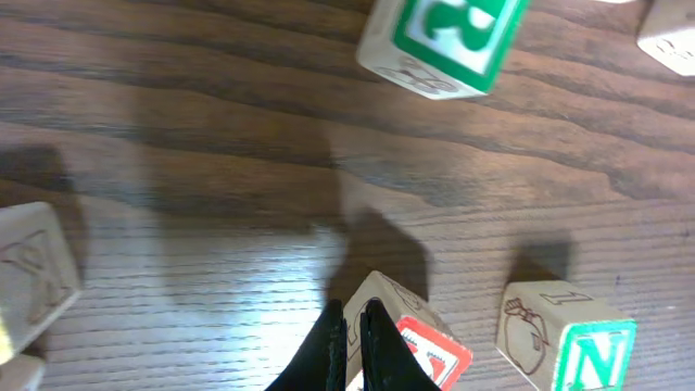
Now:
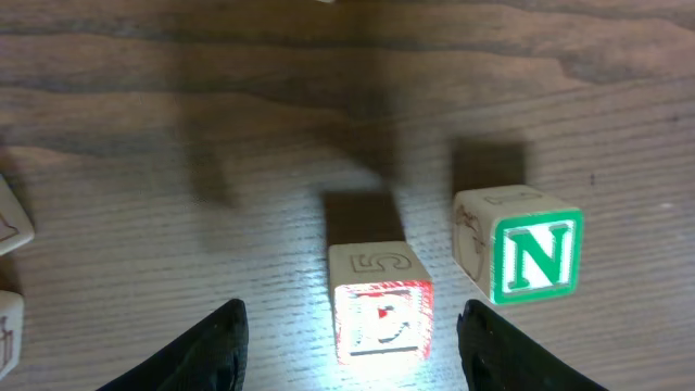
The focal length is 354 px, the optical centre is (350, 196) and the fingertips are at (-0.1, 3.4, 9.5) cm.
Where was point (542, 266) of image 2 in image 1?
[598, 370]
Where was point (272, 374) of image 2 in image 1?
out of view
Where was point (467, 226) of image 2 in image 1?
[524, 320]
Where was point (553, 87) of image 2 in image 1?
[600, 197]
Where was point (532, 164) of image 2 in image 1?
[573, 262]
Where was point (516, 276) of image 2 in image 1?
[575, 378]
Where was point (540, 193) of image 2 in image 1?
[588, 295]
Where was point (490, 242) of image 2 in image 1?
[558, 345]
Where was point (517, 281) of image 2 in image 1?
[575, 383]
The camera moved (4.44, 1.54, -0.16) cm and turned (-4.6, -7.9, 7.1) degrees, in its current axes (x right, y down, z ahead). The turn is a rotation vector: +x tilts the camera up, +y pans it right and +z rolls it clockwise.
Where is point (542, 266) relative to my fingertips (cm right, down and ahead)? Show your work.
Same point in image 1: (598, 370)
Lens distortion: small
Without the rotation = (598, 370) rotated by (4.6, 7.9, -7.1) degrees = (689, 317)
Disparity in x = 689 − 542 = 147 px
Pixels from centre = 689 − 350 = 339 px
Depth = (focal length × move right − pixels from centre × move ahead) ÷ disparity = (354 × 4.44 − 339 × (-0.16)) ÷ 147 = (1571.76 − (-54.24)) ÷ 147 = 1626 ÷ 147 = 11.1 cm
Right of the camera = (x − centre x) × depth ÷ focal length = (542 − 350) × 11.1 ÷ 354 = 6.0 cm
Down from the camera = (y − centre y) × depth ÷ focal length = (266 − 196) × 11.1 ÷ 354 = 2.2 cm
From the fingertips = (right, down, depth) − fingertips = (6.0, 2.2, 11.1) − (-0.1, 3.4, 9.5) = (6.1, -1.2, 1.6) cm
If I closed now, would that point be between the fingertips? no
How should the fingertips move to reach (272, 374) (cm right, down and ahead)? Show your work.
Same point in image 1: out of view, so can't triangulate
Depth by eye ≈ 14.3 cm
Right of the camera = (x − centre x) × depth ÷ focal length = (272 − 350) × 14.3 ÷ 354 = -3.2 cm
Down from the camera = (y − centre y) × depth ÷ focal length = (374 − 196) × 14.3 ÷ 354 = 7.2 cm
From the fingertips = (right, down, depth) − fingertips = (-3.2, 7.2, 14.3) − (-0.1, 3.4, 9.5) = (-3.1, 3.8, 4.8) cm
If I closed now, would that point be between the fingertips? no
